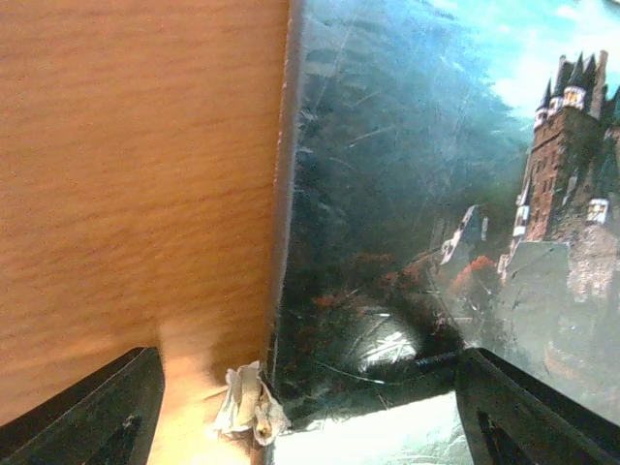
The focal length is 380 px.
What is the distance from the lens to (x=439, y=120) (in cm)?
8.7

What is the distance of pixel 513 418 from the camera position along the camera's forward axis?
0.227 feet

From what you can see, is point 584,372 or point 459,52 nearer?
point 459,52

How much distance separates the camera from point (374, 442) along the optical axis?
0.093 m

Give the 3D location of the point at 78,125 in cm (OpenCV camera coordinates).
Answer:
(-5.1, -2.5, 8.5)

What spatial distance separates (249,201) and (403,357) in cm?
5.5

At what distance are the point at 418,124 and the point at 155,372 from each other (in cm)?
8.7

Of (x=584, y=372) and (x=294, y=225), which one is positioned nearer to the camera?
(x=294, y=225)

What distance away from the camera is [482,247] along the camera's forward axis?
0.309 feet

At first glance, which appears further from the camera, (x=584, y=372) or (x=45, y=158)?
(x=584, y=372)

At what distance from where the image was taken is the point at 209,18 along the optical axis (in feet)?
0.291

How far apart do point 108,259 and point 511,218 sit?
0.100m

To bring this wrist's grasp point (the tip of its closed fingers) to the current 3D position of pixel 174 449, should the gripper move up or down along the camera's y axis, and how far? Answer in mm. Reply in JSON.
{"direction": "down", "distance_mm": 23}

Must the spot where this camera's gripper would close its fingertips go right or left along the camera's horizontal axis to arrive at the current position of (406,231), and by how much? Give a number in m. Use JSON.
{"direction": "right", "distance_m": 0.023}

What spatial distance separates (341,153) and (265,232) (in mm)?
30

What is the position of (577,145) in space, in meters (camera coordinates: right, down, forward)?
(0.070, -0.023, 0.097)

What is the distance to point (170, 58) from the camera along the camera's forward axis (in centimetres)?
8.8

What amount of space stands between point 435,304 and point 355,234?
1.09 inches

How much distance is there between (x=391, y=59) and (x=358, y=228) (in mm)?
38

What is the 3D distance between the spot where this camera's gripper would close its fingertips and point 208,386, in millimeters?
28

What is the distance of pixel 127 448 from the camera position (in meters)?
0.080

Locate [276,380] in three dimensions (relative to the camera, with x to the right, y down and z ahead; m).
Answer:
(-0.007, 0.033, 0.085)

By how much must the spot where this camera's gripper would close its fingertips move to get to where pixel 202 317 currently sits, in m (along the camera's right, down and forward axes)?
(-0.028, -0.013, 0.003)

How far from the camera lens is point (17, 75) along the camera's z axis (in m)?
0.080

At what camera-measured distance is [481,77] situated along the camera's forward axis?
8.8 cm
